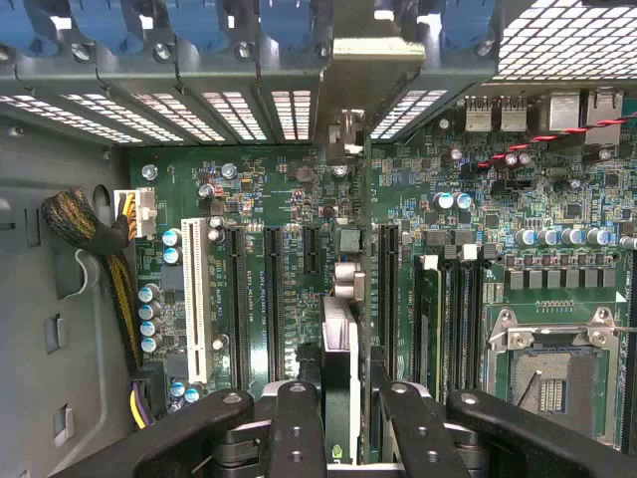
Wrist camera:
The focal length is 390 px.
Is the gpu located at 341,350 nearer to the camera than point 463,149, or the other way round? The gpu located at 341,350 is closer.
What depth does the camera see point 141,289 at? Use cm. It's 20.4 cm away.
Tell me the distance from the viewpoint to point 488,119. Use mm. Its depth is about 193 mm.
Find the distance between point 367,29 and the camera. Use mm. The camera is 94 mm from point 367,29.
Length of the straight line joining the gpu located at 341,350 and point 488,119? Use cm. roughly 14.2 cm
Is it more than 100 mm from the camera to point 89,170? Yep
